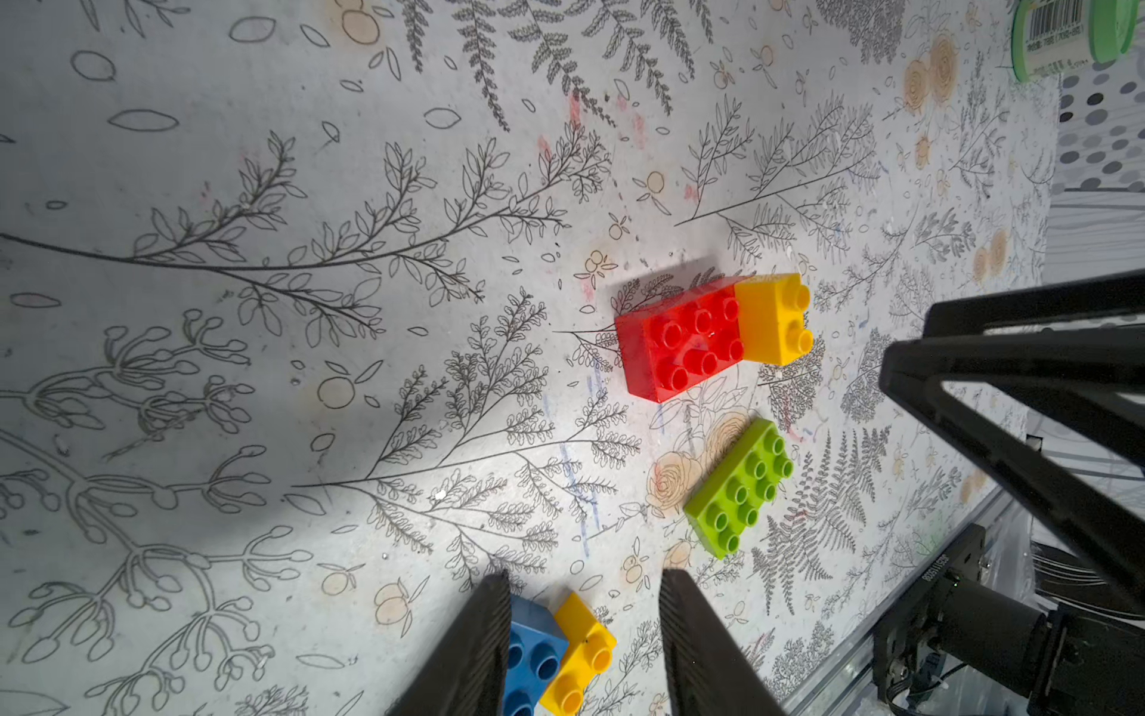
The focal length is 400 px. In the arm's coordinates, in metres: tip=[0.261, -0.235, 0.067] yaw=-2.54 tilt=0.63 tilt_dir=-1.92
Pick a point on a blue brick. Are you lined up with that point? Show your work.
Blue brick: pixel (538, 645)
Spot straight below the gripper: (498, 493)
Gap right in the image: about 0.008 m
Gap up in the image: about -0.045 m
Image right, in the arm's axes = (cos(yaw), sin(yaw)) = (cos(-2.54), sin(-2.54)) = (-0.824, -0.566)
Image up, in the arm's axes = (-sin(yaw), cos(yaw)) = (0.566, -0.824)
Move = gap right * image right + gap up * image up = 0.008 * (-0.824, -0.566) + (-0.045) * (0.566, -0.824) = (-0.032, 0.033) m
Goal = tip + move = (0.261, -0.235) + (-0.032, 0.033) = (0.229, -0.202) m
Distance to move = sqrt((-0.032)^2 + 0.033^2) = 0.046 m
Lined up (within 0.02 m)? 0.046 >= 0.02, so no
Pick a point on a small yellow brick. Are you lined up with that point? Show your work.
Small yellow brick: pixel (586, 660)
Spot straight below the gripper: (498, 493)
Gap right in the image: about 0.026 m
Gap up in the image: about -0.058 m
Image right, in the arm's axes = (cos(yaw), sin(yaw)) = (cos(-2.54), sin(-2.54)) = (-0.824, -0.566)
Image up, in the arm's axes = (-sin(yaw), cos(yaw)) = (0.566, -0.824)
Move = gap right * image right + gap up * image up = 0.026 * (-0.824, -0.566) + (-0.058) * (0.566, -0.824) = (-0.054, 0.033) m
Goal = tip + move = (0.261, -0.235) + (-0.054, 0.033) = (0.207, -0.202) m
Distance to move = sqrt((-0.054)^2 + 0.033^2) = 0.063 m
Lined up (within 0.02 m)? 0.063 >= 0.02, so no
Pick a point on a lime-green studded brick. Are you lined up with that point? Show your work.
Lime-green studded brick: pixel (721, 511)
Spot straight below the gripper: (498, 493)
Gap right in the image: about 0.103 m
Gap up in the image: about -0.026 m
Image right, in the arm's axes = (cos(yaw), sin(yaw)) = (cos(-2.54), sin(-2.54)) = (-0.824, -0.566)
Image up, in the arm's axes = (-sin(yaw), cos(yaw)) = (0.566, -0.824)
Move = gap right * image right + gap up * image up = 0.103 * (-0.824, -0.566) + (-0.026) * (0.566, -0.824) = (-0.100, -0.037) m
Goal = tip + move = (0.261, -0.235) + (-0.100, -0.037) = (0.161, -0.272) m
Distance to move = sqrt((-0.100)^2 + (-0.037)^2) = 0.107 m
Lined up (within 0.02 m)? 0.107 >= 0.02, so no
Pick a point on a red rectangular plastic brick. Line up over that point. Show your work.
Red rectangular plastic brick: pixel (681, 341)
Spot straight below the gripper: (498, 493)
Gap right in the image: about 0.067 m
Gap up in the image: about 0.050 m
Image right, in the arm's axes = (cos(yaw), sin(yaw)) = (cos(-2.54), sin(-2.54)) = (-0.824, -0.566)
Image up, in the arm's axes = (-sin(yaw), cos(yaw)) = (0.566, -0.824)
Move = gap right * image right + gap up * image up = 0.067 * (-0.824, -0.566) + 0.050 * (0.566, -0.824) = (-0.027, -0.079) m
Goal = tip + move = (0.261, -0.235) + (-0.027, -0.079) = (0.234, -0.314) m
Distance to move = sqrt((-0.027)^2 + (-0.079)^2) = 0.083 m
Lined up before the move (within 0.02 m)? 0.083 >= 0.02, so no
